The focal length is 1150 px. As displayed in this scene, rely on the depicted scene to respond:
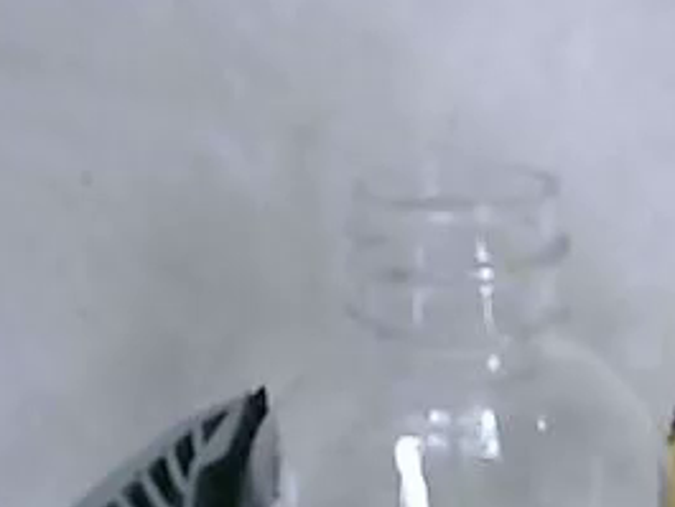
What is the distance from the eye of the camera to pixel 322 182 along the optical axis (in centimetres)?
13.1

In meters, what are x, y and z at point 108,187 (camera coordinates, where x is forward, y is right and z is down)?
(0.133, -0.026, -0.008)

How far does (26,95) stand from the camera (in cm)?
13.3

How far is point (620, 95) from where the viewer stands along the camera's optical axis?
0.425ft

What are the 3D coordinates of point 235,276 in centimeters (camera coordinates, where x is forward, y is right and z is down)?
(13.3, -1.2, 0.3)

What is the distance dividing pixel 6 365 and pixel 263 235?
3.5cm

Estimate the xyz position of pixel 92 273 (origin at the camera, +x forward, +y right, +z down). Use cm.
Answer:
(13.5, -2.8, 0.2)

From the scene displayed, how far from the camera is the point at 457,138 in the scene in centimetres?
13.0

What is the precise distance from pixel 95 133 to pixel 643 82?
0.06 meters

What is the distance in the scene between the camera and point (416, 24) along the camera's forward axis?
129 mm

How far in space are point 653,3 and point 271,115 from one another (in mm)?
45

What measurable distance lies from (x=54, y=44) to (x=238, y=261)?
3.2 centimetres

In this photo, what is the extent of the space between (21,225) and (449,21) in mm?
55

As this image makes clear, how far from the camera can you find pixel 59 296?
136 millimetres

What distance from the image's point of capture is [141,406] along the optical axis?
5.41 inches

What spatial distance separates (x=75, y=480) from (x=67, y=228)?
0.03 meters

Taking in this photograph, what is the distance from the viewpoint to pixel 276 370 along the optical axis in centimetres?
13.4

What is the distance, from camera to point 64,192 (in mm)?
134
